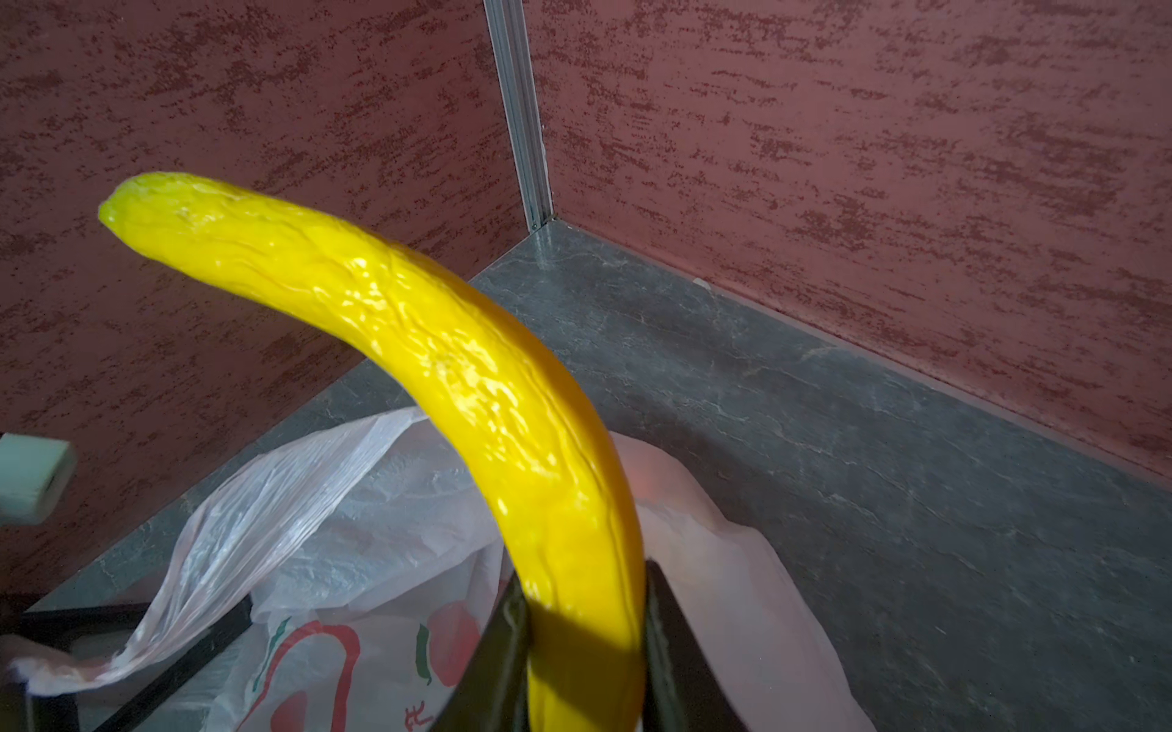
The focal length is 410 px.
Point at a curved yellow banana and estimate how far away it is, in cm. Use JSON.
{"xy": [444, 355], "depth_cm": 8.2}
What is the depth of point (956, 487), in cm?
35.2
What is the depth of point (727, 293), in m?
0.522
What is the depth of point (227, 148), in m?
0.376
